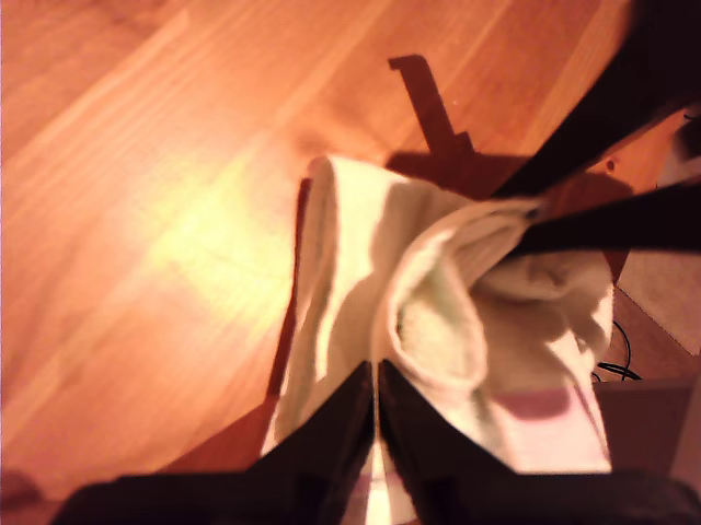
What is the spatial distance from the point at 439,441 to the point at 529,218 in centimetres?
9.7

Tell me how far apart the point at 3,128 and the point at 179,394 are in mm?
95

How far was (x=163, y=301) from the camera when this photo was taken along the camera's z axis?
0.16m

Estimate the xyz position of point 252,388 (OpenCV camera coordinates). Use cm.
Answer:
(-3.7, 3.9, 16.8)

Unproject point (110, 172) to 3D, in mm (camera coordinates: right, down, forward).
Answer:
(-80, -32, 159)

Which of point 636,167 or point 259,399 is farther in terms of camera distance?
point 636,167

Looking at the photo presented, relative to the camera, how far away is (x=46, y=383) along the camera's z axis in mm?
142

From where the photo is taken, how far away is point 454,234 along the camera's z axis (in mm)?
148

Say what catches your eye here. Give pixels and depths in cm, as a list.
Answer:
- cloth (438, 317): 14.4 cm

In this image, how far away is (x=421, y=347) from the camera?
13.9 centimetres

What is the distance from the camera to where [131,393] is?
0.496 ft

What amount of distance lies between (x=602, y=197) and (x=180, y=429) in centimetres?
23.6

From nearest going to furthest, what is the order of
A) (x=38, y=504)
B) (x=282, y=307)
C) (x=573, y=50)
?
(x=38, y=504), (x=282, y=307), (x=573, y=50)

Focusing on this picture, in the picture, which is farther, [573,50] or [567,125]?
[573,50]

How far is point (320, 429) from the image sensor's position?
0.09m

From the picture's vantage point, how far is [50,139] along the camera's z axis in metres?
0.15

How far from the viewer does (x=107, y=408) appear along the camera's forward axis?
0.484 ft

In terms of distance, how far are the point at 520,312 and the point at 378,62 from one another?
122 mm
